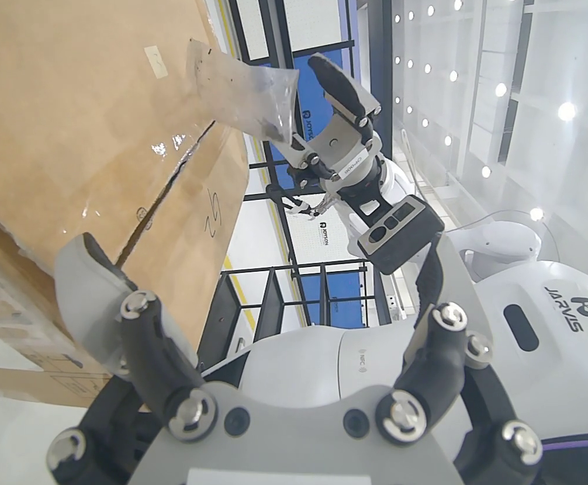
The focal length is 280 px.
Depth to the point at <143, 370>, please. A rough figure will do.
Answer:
0.07 metres
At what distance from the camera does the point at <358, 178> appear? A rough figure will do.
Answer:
0.28 metres
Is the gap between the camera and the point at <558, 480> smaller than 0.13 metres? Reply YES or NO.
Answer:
NO
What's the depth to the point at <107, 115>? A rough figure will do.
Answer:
0.14 metres
